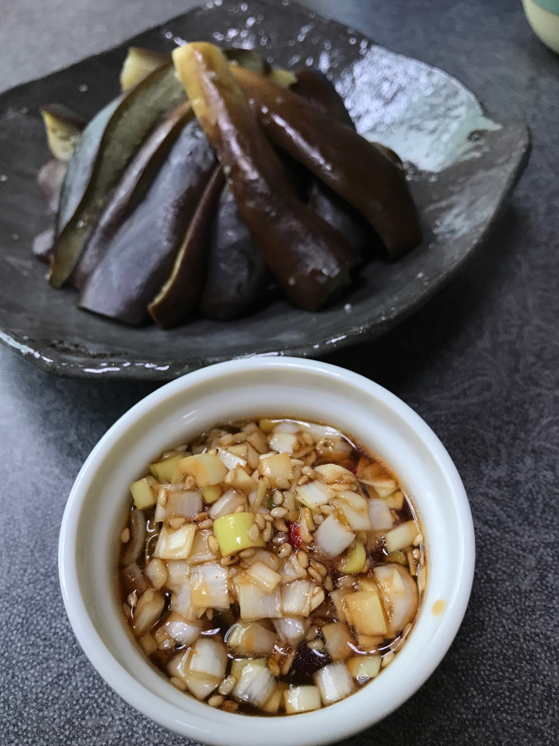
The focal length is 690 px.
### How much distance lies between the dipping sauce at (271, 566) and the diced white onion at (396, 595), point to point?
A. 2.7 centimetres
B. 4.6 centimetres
A

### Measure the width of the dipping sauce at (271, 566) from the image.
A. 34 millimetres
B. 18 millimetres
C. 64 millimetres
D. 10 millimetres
C

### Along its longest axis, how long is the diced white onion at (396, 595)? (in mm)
14 millimetres.

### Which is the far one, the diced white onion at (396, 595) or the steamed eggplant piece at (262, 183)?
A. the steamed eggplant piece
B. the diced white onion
A

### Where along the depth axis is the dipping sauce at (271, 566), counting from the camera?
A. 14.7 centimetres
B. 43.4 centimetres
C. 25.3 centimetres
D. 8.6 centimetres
A

